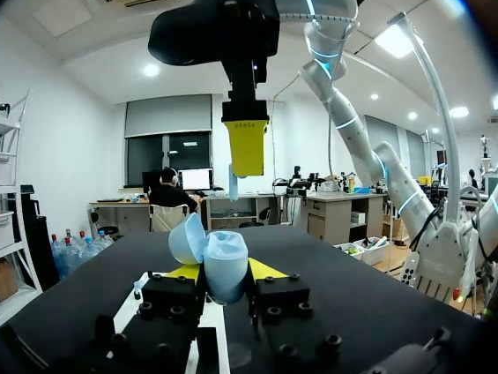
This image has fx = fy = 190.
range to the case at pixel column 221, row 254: 10 centimetres
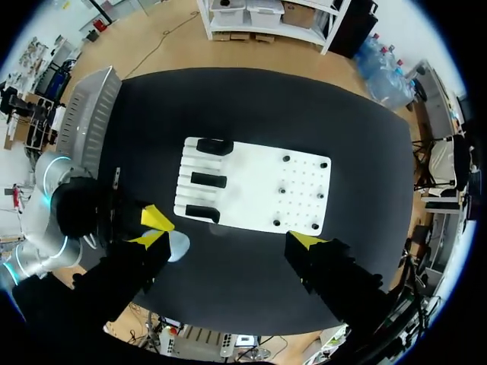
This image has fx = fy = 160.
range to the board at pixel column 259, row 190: 29 centimetres
